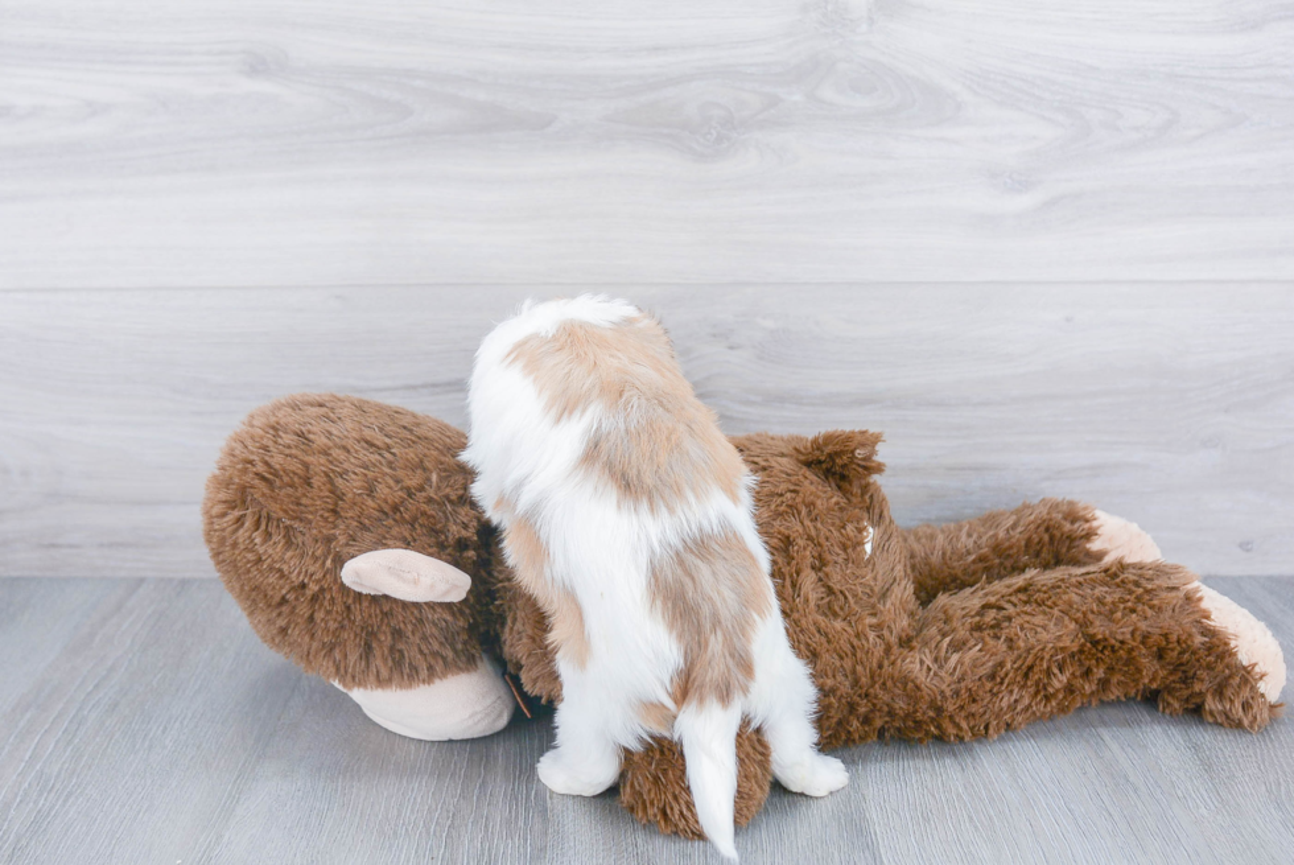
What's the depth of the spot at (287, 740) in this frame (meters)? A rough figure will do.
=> The spot at (287, 740) appears at a camera distance of 0.68 meters.
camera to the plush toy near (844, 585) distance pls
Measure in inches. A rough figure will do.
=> The depth of the plush toy near (844, 585) is 25 inches.
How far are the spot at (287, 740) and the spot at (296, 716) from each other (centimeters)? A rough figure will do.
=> The distance of the spot at (287, 740) from the spot at (296, 716) is about 2 centimeters.
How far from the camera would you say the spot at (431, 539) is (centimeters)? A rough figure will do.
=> The spot at (431, 539) sits 63 centimeters from the camera.
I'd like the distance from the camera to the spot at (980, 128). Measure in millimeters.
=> In this image, the depth of the spot at (980, 128) is roughly 725 millimeters.
